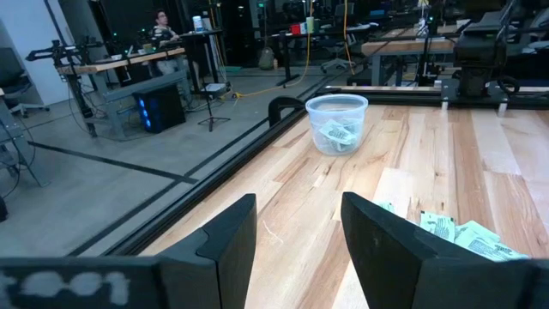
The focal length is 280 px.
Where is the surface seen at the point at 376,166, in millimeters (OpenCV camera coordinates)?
(158, 13, 440)

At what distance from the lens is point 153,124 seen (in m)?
3.20

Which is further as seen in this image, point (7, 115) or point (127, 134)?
point (127, 134)

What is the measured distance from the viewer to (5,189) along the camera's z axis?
7.568ft

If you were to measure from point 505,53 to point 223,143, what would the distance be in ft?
7.67

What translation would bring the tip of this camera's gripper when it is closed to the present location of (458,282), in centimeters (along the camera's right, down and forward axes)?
(2.2, 0.3, -6.1)

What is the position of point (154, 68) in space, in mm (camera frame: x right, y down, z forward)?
(-1445, -1065, 3276)

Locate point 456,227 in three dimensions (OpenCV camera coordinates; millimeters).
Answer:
(195, 76, 298)

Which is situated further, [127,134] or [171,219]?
[127,134]

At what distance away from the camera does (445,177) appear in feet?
1.28

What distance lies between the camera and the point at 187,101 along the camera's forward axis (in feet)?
12.39

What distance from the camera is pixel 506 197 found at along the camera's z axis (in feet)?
1.11

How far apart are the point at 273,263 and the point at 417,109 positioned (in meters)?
0.54

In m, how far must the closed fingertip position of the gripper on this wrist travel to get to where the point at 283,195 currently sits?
0.29

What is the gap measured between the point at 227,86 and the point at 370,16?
2157mm

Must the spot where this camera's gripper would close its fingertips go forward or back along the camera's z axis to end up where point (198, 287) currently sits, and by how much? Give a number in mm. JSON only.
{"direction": "back", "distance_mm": 63}

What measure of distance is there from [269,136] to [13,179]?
3.00 metres

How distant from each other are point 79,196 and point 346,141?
2277 millimetres

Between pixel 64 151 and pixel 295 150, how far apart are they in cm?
337.6

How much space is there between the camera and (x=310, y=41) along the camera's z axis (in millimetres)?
3877

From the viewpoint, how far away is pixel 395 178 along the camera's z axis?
403 millimetres

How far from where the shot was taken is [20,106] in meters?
4.66

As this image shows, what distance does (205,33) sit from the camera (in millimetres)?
3551

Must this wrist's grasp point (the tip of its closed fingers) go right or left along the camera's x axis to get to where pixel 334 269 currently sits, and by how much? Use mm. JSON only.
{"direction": "right", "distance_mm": 46}

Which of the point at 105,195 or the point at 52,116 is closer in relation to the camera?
the point at 105,195

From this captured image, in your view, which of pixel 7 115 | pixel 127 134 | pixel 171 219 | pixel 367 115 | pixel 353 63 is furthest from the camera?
pixel 353 63

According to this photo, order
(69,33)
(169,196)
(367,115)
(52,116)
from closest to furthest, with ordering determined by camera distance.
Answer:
(367,115) → (169,196) → (69,33) → (52,116)
